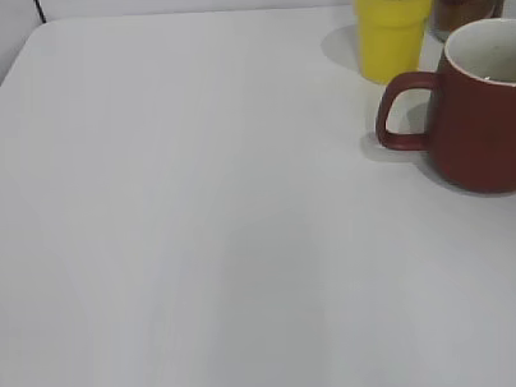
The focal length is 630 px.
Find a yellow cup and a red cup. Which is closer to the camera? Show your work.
Yellow cup: pixel (390, 19), depth ≈ 46.1 cm
Red cup: pixel (501, 87), depth ≈ 35.6 cm
Comparison: 35.6 < 46.1
Closer: red cup
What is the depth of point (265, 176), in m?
0.436
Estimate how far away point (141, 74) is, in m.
0.531
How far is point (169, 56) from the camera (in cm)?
54.8
